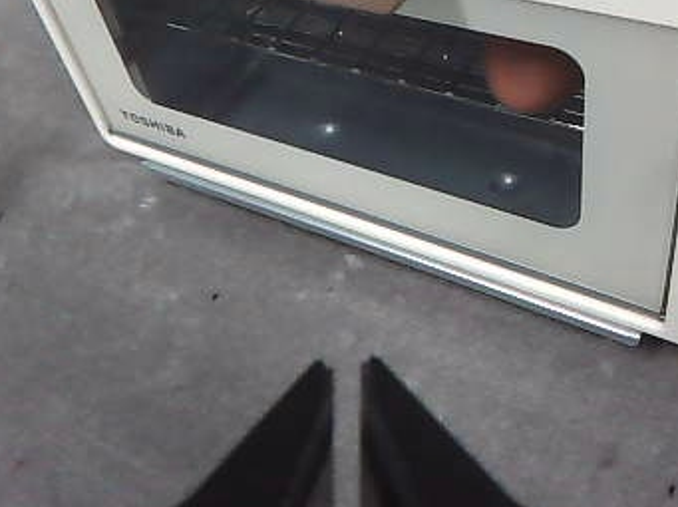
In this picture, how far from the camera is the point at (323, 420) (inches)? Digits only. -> 4.1
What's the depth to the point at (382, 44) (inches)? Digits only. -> 19.3
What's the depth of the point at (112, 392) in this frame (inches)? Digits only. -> 15.9
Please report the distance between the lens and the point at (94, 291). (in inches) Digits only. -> 17.5
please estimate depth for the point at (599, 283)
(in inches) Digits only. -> 13.7
